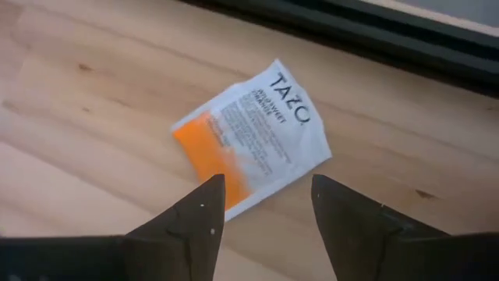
Given the black frame rail and the orange-and-white tea sachet, the closer one to the gripper is the orange-and-white tea sachet.
